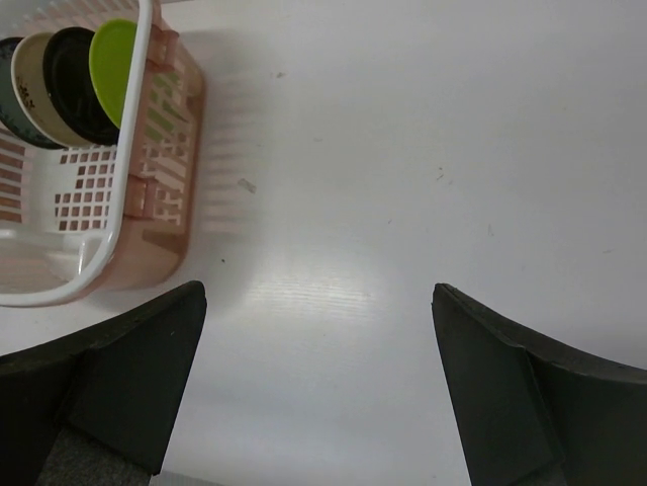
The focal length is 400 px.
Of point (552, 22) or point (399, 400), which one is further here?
point (552, 22)

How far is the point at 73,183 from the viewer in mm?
618

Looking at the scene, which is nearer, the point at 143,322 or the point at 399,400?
the point at 143,322

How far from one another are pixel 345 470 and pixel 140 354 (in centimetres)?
43.0

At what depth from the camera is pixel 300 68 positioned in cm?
56.3

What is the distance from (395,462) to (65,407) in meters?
0.445

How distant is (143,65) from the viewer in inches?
16.67

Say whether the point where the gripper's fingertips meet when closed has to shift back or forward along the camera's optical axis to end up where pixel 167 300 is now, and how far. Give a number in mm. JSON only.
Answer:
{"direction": "back", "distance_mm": 30}

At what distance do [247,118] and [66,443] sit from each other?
546 mm

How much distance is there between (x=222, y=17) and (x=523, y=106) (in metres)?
0.464

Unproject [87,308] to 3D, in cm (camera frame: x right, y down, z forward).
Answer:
(-36.4, 10.1, 58.4)

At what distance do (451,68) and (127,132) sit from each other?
0.393m

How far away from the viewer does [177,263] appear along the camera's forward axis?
0.547 meters

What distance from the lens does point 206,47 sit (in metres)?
0.613

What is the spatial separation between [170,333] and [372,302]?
1.238 feet

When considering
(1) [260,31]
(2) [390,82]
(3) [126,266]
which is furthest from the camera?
(1) [260,31]

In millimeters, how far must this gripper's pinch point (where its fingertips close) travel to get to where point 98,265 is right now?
332

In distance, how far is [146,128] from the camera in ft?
1.453

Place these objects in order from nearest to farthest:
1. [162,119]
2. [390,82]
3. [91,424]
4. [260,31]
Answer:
[91,424]
[162,119]
[390,82]
[260,31]

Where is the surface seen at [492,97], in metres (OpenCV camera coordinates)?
(0.198, -0.175, 0.486)

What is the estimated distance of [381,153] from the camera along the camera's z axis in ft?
1.674

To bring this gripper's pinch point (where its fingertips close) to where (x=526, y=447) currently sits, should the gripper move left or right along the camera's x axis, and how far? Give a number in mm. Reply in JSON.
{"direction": "right", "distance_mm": 44}

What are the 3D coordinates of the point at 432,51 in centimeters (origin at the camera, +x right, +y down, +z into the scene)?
(13.1, -24.7, 51.7)

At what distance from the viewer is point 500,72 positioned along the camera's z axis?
1.603 feet

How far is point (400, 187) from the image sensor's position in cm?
49.6

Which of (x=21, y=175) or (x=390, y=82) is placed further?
(x=21, y=175)

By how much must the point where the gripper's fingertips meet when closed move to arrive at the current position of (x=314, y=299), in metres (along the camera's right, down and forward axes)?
(-0.016, 0.055, 0.349)
